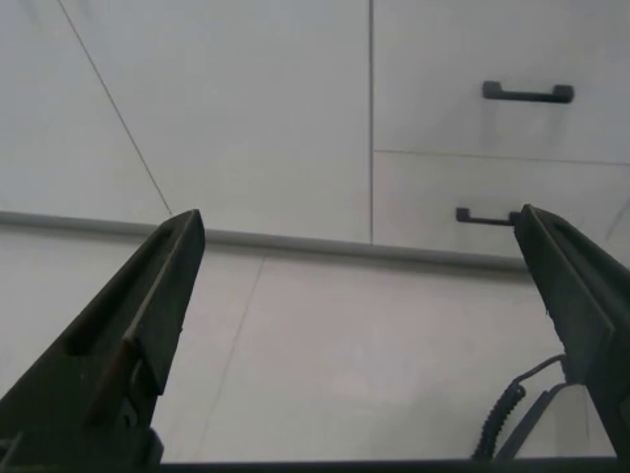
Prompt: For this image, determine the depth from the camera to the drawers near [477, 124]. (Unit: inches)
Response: The drawers near [477, 124] sits about 21.7 inches away.

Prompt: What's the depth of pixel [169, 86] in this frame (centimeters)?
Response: Roughly 59.8 centimeters from the viewpoint.

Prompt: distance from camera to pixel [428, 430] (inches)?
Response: Maybe 26.6 inches.

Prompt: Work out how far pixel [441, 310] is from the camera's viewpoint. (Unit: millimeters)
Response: Roughly 809 millimeters.

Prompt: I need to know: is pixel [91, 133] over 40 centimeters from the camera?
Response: Yes.

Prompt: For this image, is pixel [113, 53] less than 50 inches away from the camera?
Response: Yes.

